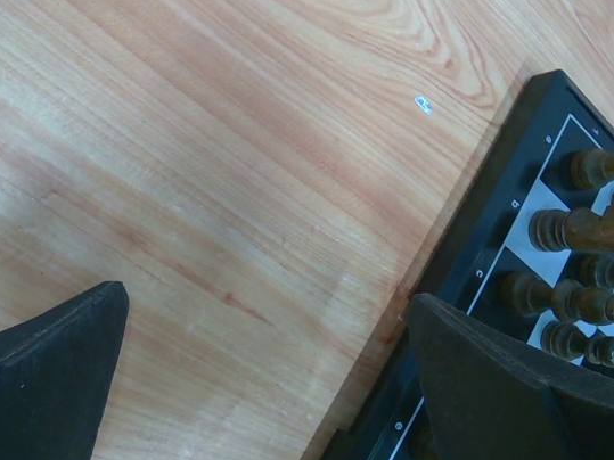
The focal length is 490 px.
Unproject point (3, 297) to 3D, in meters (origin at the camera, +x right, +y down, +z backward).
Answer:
(-0.088, 0.020, -0.135)

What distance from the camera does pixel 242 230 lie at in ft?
0.55

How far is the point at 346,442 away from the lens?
17.5 centimetres

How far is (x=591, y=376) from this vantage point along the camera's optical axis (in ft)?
0.28

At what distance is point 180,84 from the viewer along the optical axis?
0.516ft

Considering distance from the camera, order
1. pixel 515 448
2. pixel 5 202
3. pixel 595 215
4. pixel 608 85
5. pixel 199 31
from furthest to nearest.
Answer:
pixel 608 85 > pixel 595 215 > pixel 199 31 > pixel 5 202 > pixel 515 448

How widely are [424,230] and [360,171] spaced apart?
0.04m

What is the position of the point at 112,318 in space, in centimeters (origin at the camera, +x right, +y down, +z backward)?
(-5.5, 2.5, -13.3)

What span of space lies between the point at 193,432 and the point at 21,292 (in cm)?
7.1

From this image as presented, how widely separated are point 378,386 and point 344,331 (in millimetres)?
23

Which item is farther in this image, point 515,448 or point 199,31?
point 199,31

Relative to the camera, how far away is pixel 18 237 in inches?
5.39

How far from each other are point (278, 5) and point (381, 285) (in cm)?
10.8

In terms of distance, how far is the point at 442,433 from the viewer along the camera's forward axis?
0.12 m

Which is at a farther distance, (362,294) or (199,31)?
(362,294)

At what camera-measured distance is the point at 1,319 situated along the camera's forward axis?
135 millimetres

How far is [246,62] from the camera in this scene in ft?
0.55

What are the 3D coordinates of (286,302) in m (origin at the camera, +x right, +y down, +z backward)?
(-0.008, 0.026, -0.173)

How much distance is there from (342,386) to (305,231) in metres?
0.06

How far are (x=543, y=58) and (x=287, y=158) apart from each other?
0.13 meters

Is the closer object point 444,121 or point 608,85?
point 444,121

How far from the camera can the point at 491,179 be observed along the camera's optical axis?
0.654 feet

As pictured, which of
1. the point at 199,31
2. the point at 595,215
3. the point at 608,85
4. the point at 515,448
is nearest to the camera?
the point at 515,448
